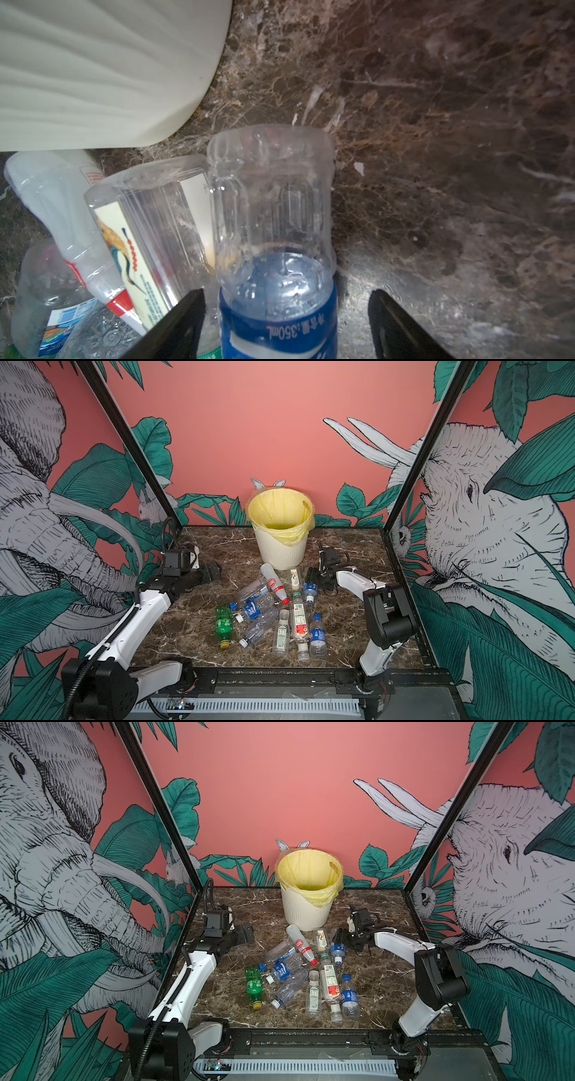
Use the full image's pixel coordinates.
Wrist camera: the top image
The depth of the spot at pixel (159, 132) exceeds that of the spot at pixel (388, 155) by 44 mm.
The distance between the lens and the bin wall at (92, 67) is 91 mm.
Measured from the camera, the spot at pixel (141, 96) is 118 mm away.
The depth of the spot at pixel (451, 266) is 107 mm.
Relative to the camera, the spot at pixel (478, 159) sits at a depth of 98 mm.
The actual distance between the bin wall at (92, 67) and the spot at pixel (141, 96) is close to 27 mm.
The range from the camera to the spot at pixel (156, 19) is 99 mm.
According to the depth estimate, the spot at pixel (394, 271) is 119 mm from the camera.
